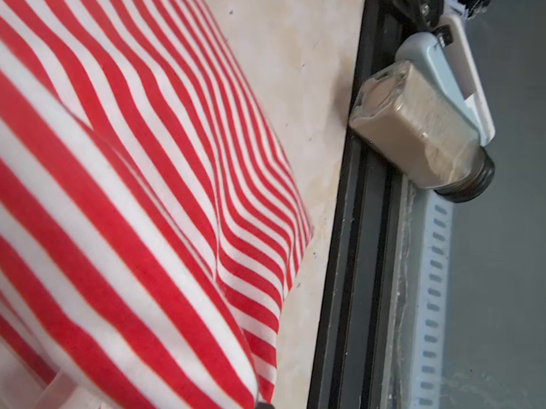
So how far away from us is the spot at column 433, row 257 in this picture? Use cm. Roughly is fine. 33 centimeters
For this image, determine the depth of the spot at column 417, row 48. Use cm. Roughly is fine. 30 centimeters
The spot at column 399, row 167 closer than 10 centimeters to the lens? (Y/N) N
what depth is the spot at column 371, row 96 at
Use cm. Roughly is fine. 28 centimeters
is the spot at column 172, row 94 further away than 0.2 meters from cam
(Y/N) N
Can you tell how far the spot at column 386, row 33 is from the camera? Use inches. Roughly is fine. 13 inches
